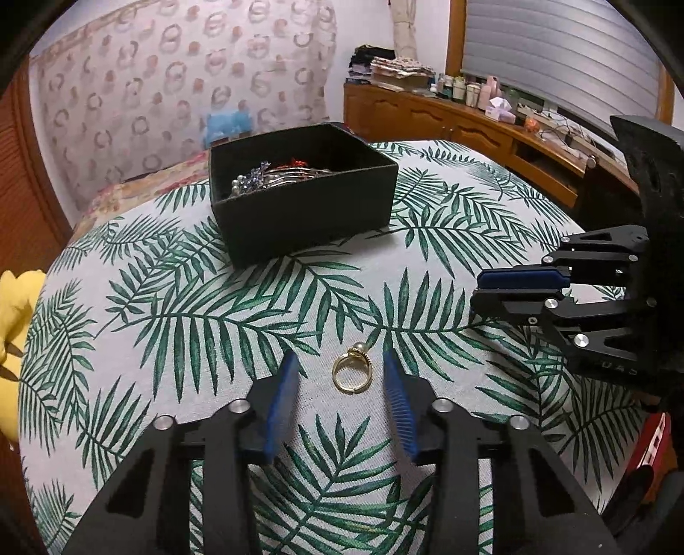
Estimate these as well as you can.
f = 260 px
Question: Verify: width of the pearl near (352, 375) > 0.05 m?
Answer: No

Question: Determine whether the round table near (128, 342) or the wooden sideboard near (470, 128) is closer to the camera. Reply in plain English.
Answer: Of the round table near (128, 342) and the wooden sideboard near (470, 128), the shallower in depth is the round table.

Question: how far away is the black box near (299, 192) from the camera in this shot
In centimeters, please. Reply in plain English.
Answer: The z-distance from the camera to the black box near (299, 192) is 15.2 cm.

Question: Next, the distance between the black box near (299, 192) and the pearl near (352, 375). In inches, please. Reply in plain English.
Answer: Straight-line distance, the black box near (299, 192) to the pearl near (352, 375): 4.3 in.

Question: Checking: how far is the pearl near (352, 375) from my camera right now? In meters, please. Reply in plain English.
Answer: The camera sees the pearl near (352, 375) at a depth of 0.132 m.

